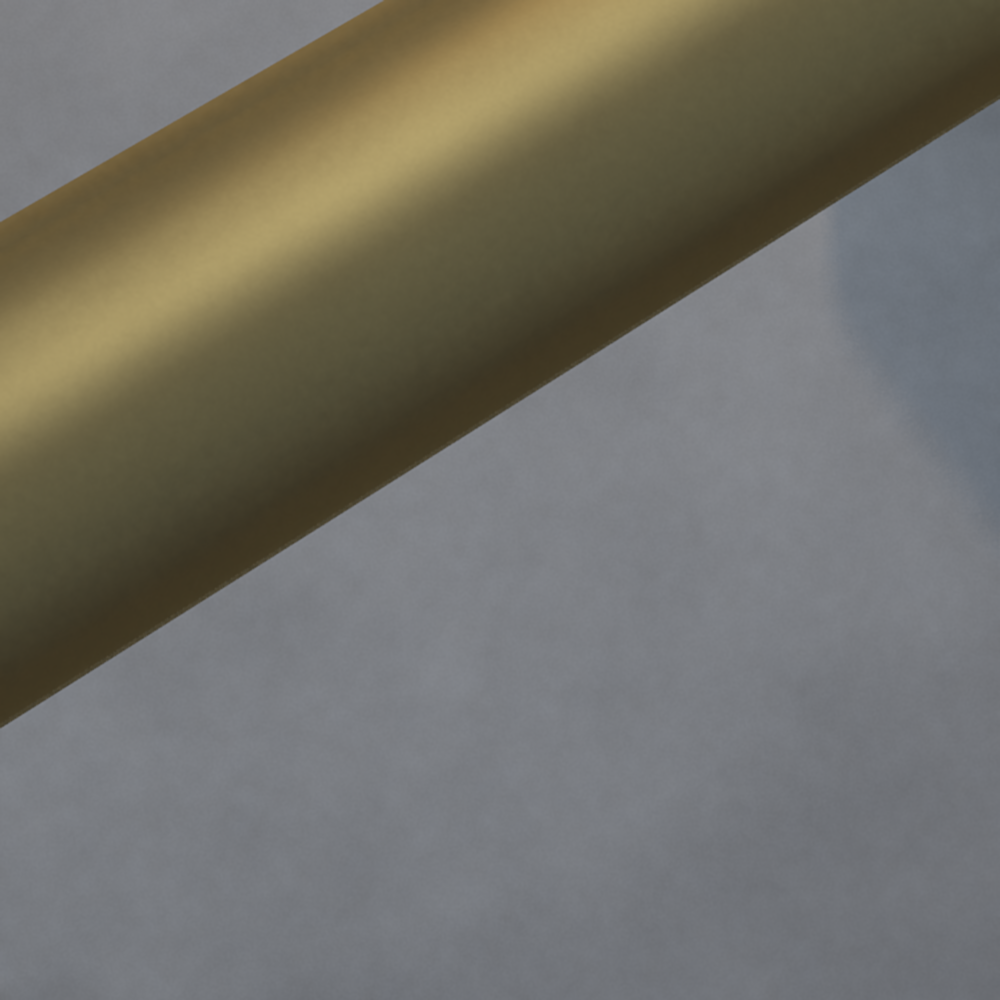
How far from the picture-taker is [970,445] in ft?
3.283

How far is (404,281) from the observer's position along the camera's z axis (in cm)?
53.9

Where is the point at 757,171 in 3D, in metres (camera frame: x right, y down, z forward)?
(0.038, -0.048, 0.565)

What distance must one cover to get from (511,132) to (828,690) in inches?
17.95

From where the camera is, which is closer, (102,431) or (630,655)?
(102,431)

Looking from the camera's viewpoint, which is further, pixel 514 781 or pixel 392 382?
pixel 514 781

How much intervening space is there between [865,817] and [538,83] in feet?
1.493

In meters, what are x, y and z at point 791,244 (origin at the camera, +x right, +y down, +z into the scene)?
(0.076, -0.067, 1.016)

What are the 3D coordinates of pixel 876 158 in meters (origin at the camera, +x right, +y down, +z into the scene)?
(0.057, -0.051, 0.583)

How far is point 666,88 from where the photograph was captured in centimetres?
55.5

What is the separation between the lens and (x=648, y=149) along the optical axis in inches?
21.79

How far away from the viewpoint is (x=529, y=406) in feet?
3.293

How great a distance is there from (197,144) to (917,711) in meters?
0.473

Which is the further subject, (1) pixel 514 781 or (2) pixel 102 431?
(1) pixel 514 781

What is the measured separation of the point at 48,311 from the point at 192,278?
0.067 feet

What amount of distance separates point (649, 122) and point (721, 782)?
443mm

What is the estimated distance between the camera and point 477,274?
54.3cm

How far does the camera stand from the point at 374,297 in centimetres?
53.7

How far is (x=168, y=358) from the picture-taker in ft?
1.725

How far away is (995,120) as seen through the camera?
1.025 m
